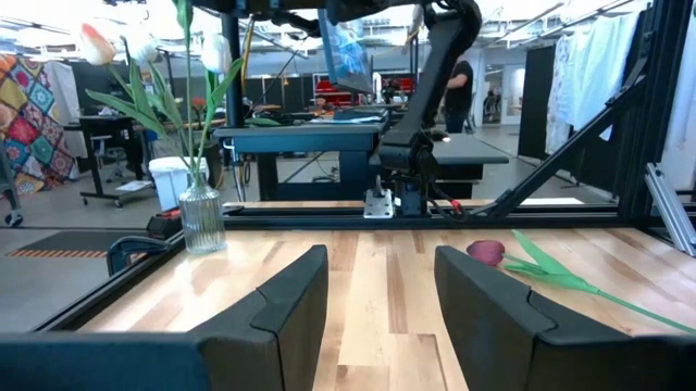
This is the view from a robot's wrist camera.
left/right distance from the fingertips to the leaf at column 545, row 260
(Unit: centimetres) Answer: 22.0cm right, roughly.
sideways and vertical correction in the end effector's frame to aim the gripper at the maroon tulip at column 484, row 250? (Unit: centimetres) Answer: Go 16.4cm right and 16.6cm down.
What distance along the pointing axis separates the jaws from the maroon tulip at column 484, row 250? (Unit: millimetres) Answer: 315mm from the fingertips.
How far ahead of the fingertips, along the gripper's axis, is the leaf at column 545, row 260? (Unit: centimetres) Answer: Roughly 27.1cm ahead of the tips.
